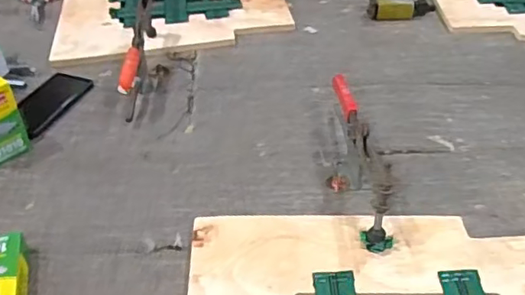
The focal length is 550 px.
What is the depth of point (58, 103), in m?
0.921
